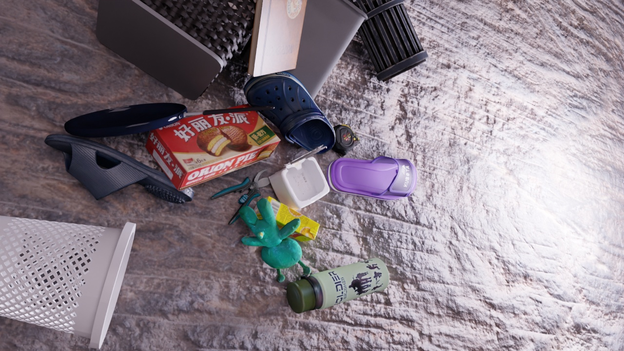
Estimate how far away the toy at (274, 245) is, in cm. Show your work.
Opposite edges: (263, 198), (281, 282)
True size across the view ≈ 17.4 cm
Size in the image = sqrt((281 - 263)^2 + (282 - 198)^2) = 86 px
Focal length ≈ 450 px
Distance from the camera = focal length * true size / size in the image = 450 * 17.4 / 86 = 91.0 cm
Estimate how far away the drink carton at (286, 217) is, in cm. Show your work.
Opposite edges: (265, 198), (319, 227)
True size across the view ≈ 13.0 cm
Size in the image = sqrt((319 - 265)^2 + (227 - 198)^2) = 61 px
Distance from the camera = focal length * true size / size in the image = 450 * 13.0 / 61 = 95.9 cm
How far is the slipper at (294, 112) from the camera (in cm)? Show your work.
Opposite edges: (252, 77), (328, 150)
True size across the view ≈ 22.6 cm
Size in the image = sqrt((328 - 252)^2 + (150 - 77)^2) = 105 px
Distance from the camera = focal length * true size / size in the image = 450 * 22.6 / 105 = 96.9 cm
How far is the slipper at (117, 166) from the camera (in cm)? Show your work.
Opposite edges: (47, 135), (183, 203)
True size across the view ≈ 26.7 cm
Size in the image = sqrt((183 - 47)^2 + (203 - 135)^2) = 152 px
Distance from the camera = focal length * true size / size in the image = 450 * 26.7 / 152 = 79.0 cm
